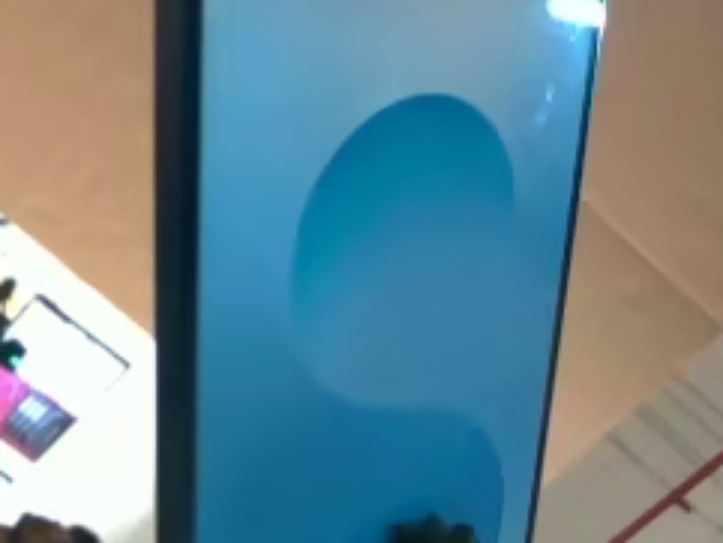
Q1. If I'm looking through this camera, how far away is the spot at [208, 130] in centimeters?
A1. Estimated at 11.0cm.

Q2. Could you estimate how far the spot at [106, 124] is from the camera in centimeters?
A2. Its depth is about 96.4cm.

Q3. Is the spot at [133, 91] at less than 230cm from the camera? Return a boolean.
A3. True

